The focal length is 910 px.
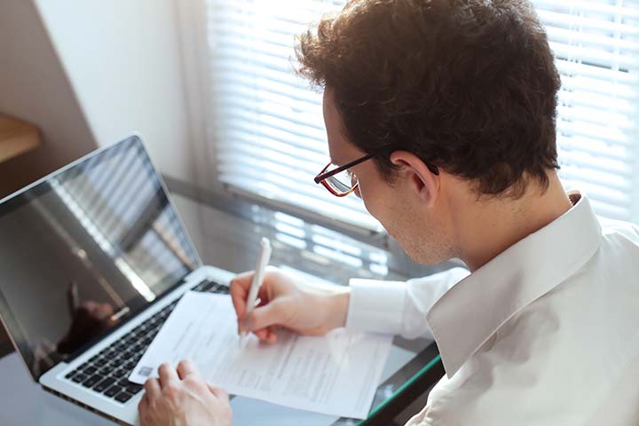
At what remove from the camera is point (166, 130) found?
2035mm

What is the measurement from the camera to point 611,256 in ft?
3.64

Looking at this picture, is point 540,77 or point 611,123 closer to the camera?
point 540,77

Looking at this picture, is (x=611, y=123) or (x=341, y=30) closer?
(x=341, y=30)

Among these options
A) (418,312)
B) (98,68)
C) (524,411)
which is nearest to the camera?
(524,411)

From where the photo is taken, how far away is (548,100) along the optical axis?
1082mm

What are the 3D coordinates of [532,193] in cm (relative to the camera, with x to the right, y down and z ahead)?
(26, -2, 111)

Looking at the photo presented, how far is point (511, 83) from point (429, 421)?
40 cm

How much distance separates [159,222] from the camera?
1.67 metres

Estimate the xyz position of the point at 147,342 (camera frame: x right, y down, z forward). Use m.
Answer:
(-0.28, 0.21, 1.50)

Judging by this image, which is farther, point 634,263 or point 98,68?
point 98,68

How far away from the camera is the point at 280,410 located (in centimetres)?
132

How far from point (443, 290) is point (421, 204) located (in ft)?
1.31

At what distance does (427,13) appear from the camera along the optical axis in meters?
1.04

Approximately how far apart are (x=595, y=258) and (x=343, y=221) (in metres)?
0.74

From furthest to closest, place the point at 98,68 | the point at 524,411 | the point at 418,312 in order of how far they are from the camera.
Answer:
the point at 98,68 > the point at 418,312 > the point at 524,411

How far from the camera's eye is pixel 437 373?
140 centimetres

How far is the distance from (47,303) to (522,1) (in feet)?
2.92

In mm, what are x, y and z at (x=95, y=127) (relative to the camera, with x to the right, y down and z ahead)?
(-452, -173, 1832)

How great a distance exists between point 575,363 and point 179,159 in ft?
4.17

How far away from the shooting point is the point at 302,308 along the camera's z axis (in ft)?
4.79

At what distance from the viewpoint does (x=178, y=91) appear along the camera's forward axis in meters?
2.04

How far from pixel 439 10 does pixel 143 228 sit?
805mm
